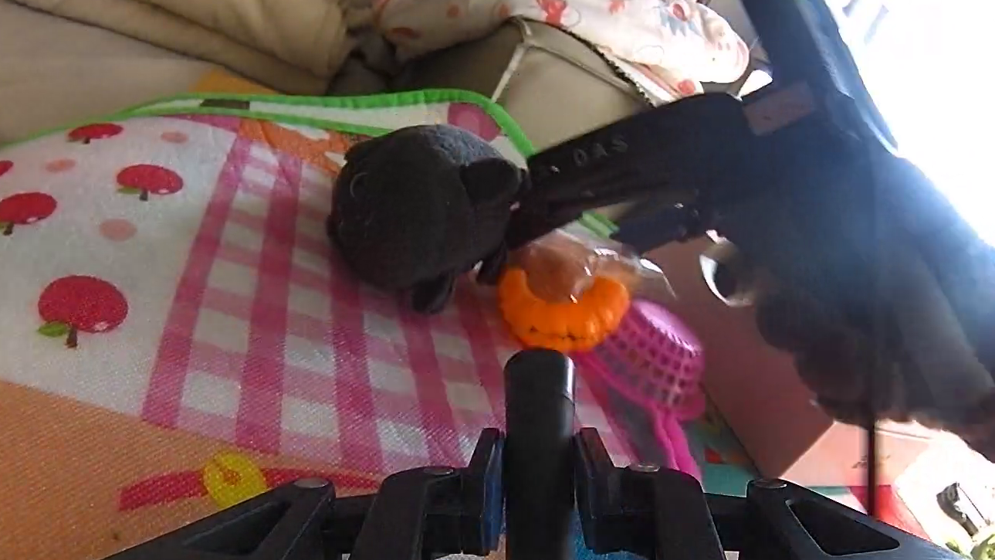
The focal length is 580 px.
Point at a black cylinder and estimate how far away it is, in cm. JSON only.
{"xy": [539, 378], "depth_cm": 13.1}
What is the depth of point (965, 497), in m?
1.51
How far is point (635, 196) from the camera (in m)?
0.22
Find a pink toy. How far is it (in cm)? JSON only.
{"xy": [651, 360], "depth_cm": 25.4}
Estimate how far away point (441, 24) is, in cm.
50.0
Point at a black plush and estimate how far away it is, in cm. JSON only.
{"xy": [424, 199], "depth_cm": 21.0}
